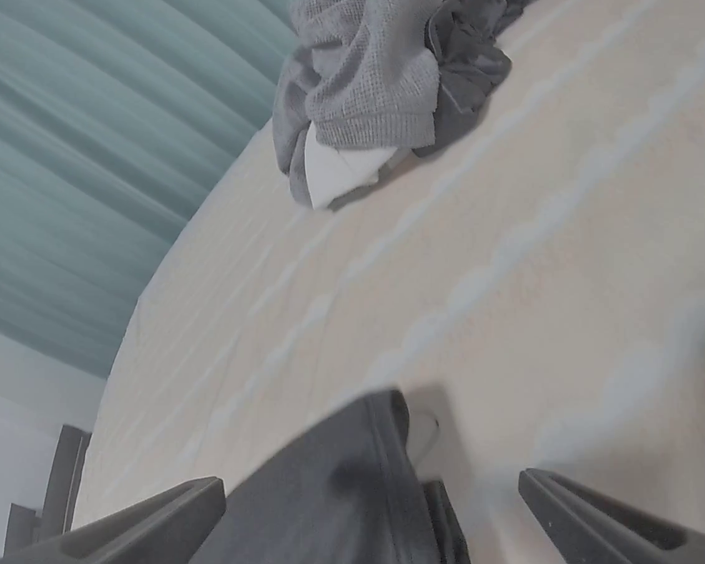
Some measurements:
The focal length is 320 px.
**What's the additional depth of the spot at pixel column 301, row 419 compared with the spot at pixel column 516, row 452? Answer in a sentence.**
The additional distance from the camera to the spot at pixel column 301, row 419, beyond the spot at pixel column 516, row 452, is 8.3 cm.

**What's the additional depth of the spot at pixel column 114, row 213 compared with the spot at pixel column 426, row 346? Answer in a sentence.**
The additional distance from the camera to the spot at pixel column 114, row 213, beyond the spot at pixel column 426, row 346, is 126.8 cm.

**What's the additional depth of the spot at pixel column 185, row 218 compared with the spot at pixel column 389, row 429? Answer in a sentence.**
The additional distance from the camera to the spot at pixel column 185, row 218, beyond the spot at pixel column 389, row 429, is 140.4 cm.

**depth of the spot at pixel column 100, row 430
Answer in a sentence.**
From the lens, the spot at pixel column 100, row 430 is about 76.7 cm away.

